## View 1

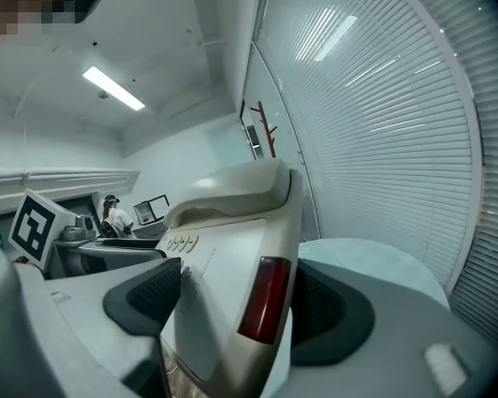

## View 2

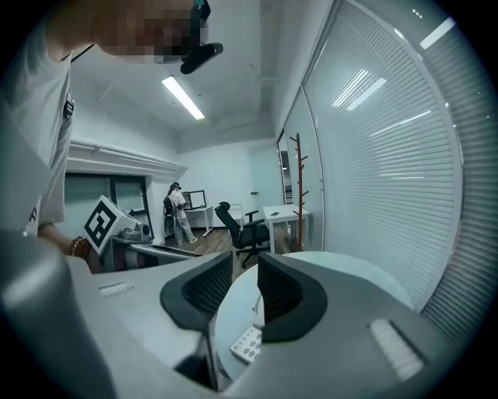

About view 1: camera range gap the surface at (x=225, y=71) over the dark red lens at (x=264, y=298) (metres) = 2.17
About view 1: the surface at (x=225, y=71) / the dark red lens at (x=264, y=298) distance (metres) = 3.44
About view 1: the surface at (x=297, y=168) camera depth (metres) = 1.35
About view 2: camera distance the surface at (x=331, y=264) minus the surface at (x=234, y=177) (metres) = -2.85
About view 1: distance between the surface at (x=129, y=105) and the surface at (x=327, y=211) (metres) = 3.10
